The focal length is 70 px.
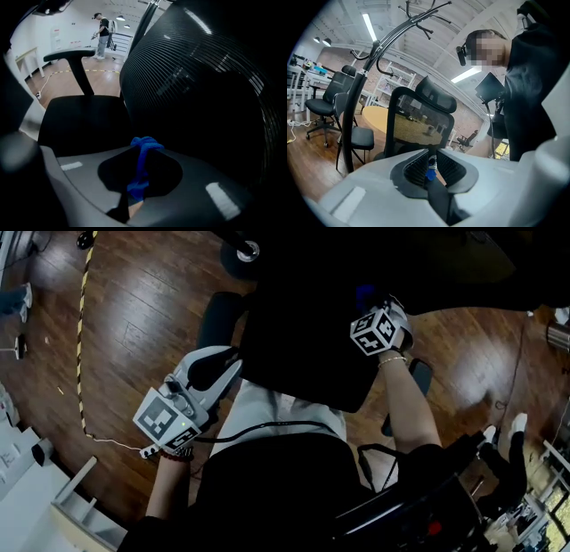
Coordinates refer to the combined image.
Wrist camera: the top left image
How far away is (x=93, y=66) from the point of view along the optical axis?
51.71 inches

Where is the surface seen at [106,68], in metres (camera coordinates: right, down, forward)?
(-0.976, -1.159, 1.468)

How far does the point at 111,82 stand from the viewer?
3.960ft

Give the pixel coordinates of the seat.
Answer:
(84, 119)

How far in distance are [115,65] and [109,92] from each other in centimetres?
136.4

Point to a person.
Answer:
(103,33)

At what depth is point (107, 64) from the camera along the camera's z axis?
5.356 feet

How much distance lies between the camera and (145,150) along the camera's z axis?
0.088m

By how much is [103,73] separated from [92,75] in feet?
0.852

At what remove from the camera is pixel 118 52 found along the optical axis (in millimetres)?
2592

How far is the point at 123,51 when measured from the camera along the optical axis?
2.604m

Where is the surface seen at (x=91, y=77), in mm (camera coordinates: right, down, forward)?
(-1054, -705, 1073)

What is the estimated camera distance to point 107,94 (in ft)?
3.256

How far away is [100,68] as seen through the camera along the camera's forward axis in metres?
1.398

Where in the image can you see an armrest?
(71, 55)

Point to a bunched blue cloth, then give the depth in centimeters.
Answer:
[142, 161], 8.8 centimeters
